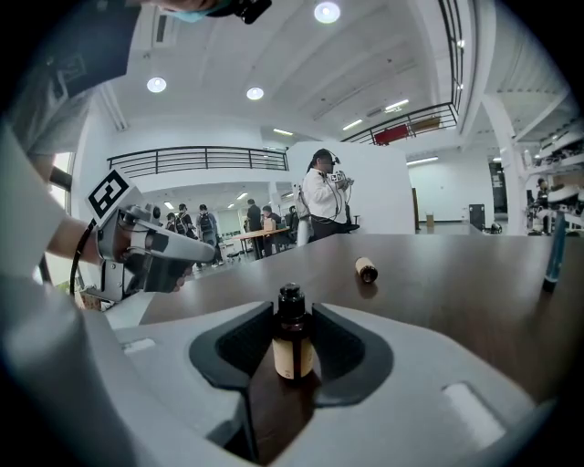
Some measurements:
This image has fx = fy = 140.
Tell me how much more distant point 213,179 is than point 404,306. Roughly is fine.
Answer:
343 centimeters
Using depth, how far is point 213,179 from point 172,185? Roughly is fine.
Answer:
118 centimeters
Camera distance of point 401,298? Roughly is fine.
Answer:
16 centimeters
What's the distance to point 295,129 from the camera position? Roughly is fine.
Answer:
552 centimeters
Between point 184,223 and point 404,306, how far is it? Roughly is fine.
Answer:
385 centimeters
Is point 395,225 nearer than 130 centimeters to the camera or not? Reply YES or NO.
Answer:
NO
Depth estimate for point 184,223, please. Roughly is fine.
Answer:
280 centimeters
